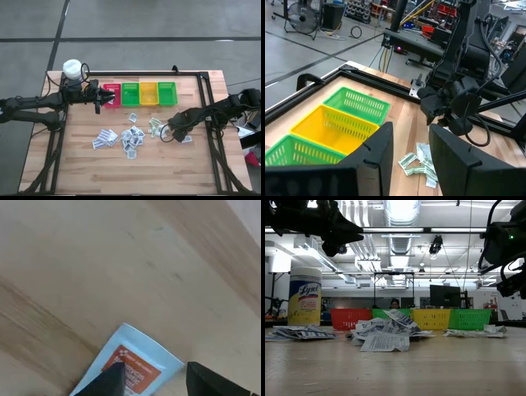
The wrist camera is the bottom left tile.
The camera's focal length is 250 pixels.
Q: What planar move lines the claw up with the orange label located at (136, 367), no forward motion? Answer in a sentence.
A: Aiming the tool tip at the orange label located at (136, 367) without moving forward requires 1.0 cm left and 0.4 cm up.
